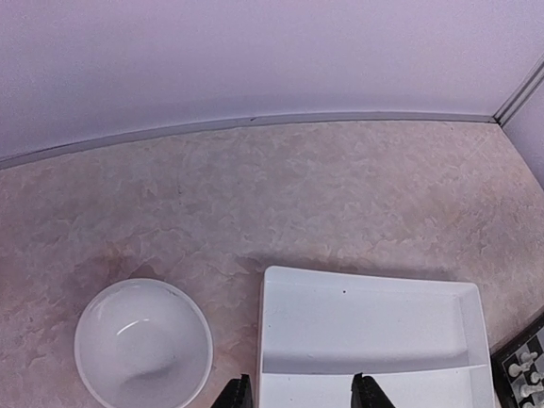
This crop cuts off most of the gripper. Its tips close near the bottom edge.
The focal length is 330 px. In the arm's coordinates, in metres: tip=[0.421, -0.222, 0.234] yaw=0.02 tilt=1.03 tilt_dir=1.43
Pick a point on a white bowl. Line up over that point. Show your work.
White bowl: pixel (143, 338)
Where the gripper would land: (240, 404)
Error right in the image ≈ -0.094 m
Error up in the image ≈ 0.052 m
Image right, in the arm's axes = (cos(yaw), sin(yaw)) = (cos(0.02), sin(0.02)) = (1.000, 0.020)
Image up, in the arm's axes = (-sin(yaw), cos(yaw)) = (-0.020, 1.000)
Move = error right * image right + error up * image up = -0.094 * (1.000, 0.020) + 0.052 * (-0.020, 1.000) = (-0.095, 0.050) m
New position = tip + move = (0.421, -0.222) + (-0.095, 0.050) = (0.326, -0.172) m
Length of the move = sqrt((-0.095)^2 + 0.050^2) = 0.107 m
Already lined up (within 0.02 m)? 0.107 >= 0.02, so no
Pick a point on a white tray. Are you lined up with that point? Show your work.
White tray: pixel (412, 334)
Where the gripper would land: (240, 404)
Error right in the image ≈ 0.193 m
Error up in the image ≈ 0.074 m
Image right, in the arm's axes = (cos(yaw), sin(yaw)) = (cos(0.02), sin(0.02)) = (1.000, 0.020)
Image up, in the arm's axes = (-sin(yaw), cos(yaw)) = (-0.020, 1.000)
Move = error right * image right + error up * image up = 0.193 * (1.000, 0.020) + 0.074 * (-0.020, 1.000) = (0.192, 0.078) m
New position = tip + move = (0.421, -0.222) + (0.192, 0.078) = (0.613, -0.144) m
Length of the move = sqrt(0.192^2 + 0.078^2) = 0.207 m
Lined up (within 0.02 m)? 0.207 >= 0.02, so no
